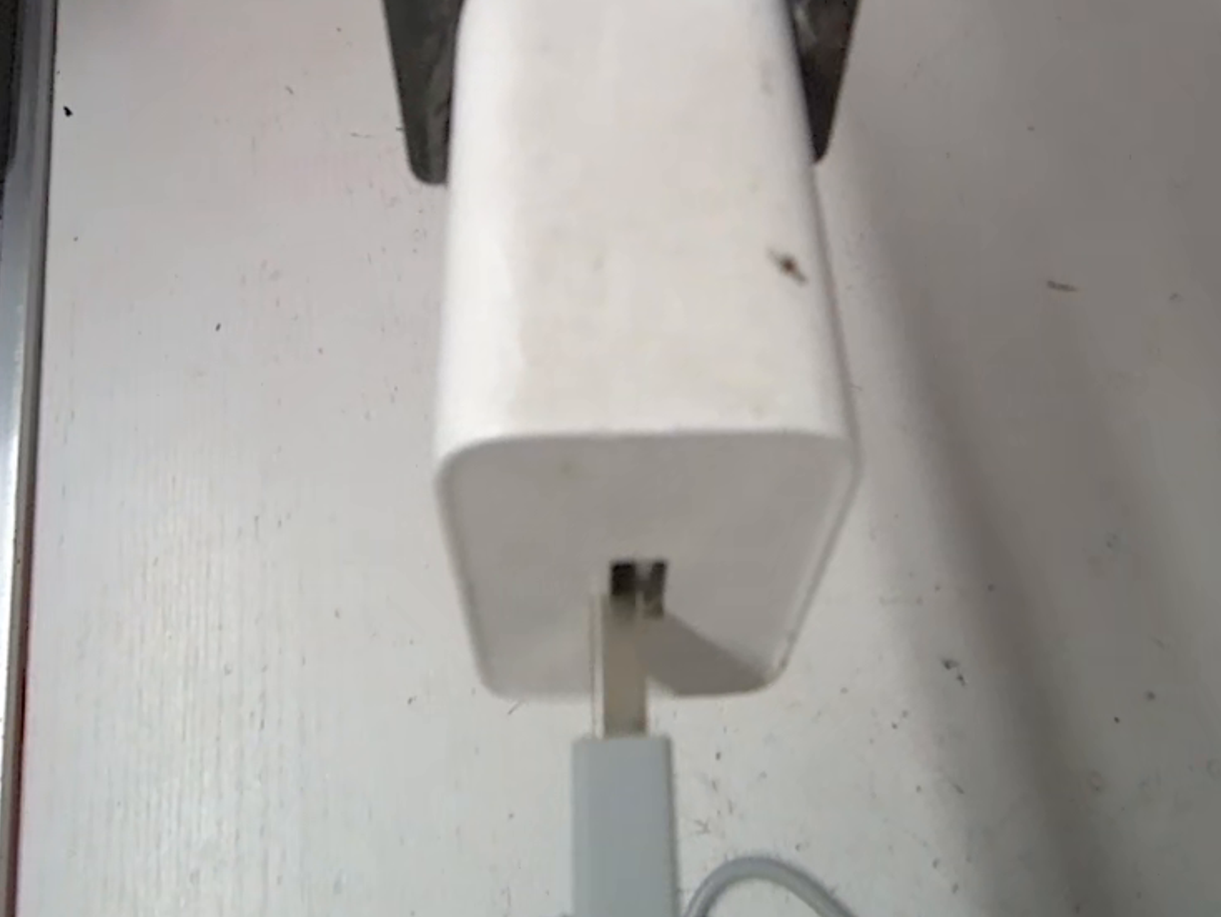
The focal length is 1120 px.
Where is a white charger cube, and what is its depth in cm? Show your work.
Pixel: (647, 391)
Edges: (444, 294), (832, 294)
Apparent size = 832 - 444 = 388 px
True size ≈ 2.9 cm
Distance from the camera = focal length · true size / apparent size = 1120 · 2.9 / 388 = 8.4 cm
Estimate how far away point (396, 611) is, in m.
0.282
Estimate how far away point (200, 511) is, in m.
0.293
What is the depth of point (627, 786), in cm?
8.7
